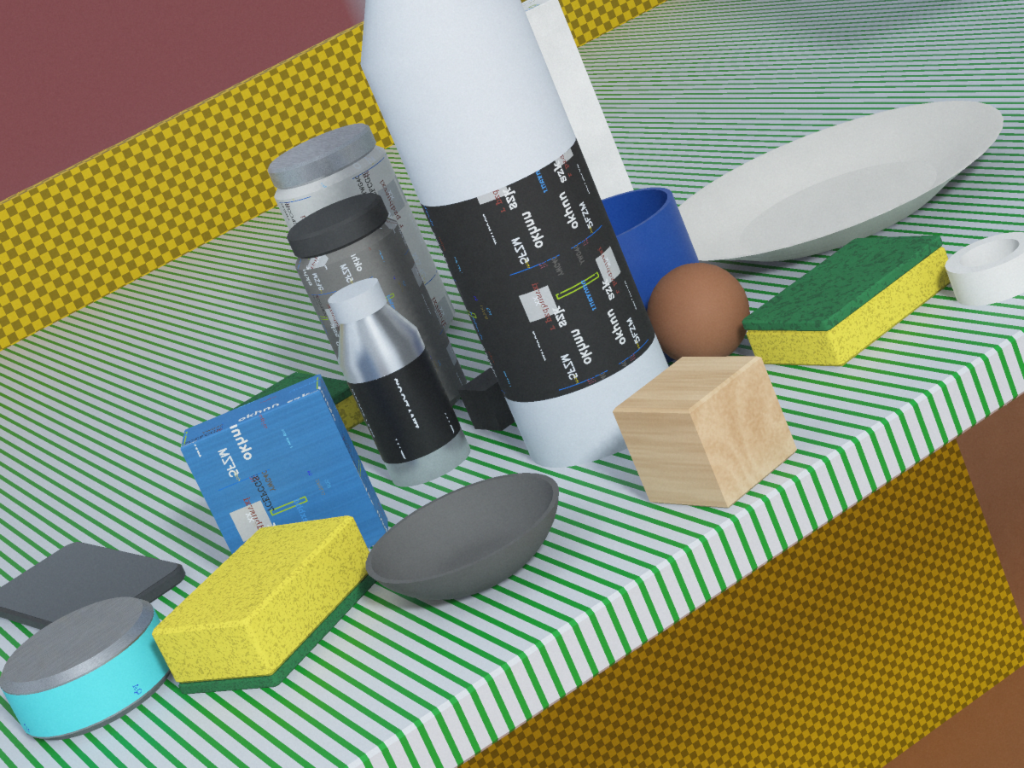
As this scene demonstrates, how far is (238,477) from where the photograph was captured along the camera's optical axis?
1.101 m

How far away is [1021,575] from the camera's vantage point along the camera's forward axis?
8.955ft

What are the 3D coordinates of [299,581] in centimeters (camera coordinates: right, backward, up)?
(-10.4, -102.4, -9.6)

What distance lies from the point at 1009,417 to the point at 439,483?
7.084 ft

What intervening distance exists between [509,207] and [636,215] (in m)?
0.208

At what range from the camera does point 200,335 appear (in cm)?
168.2

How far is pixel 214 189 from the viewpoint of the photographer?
6.557ft

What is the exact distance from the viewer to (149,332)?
176.1 cm

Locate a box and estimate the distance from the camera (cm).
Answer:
[282, 465], 110.0 cm

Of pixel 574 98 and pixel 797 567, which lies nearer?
pixel 574 98

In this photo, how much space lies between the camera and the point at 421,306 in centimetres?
125.7

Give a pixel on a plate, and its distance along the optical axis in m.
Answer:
(838, 183), 1.369 m

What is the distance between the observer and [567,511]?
3.472 ft

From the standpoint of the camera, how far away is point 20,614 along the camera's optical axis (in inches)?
47.96

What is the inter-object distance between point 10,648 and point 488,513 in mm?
316

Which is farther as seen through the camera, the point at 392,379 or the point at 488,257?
the point at 392,379

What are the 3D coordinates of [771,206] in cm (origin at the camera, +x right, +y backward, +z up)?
(17.0, -137.8, 11.6)

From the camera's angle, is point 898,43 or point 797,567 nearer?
point 898,43

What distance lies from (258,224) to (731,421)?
1068 mm
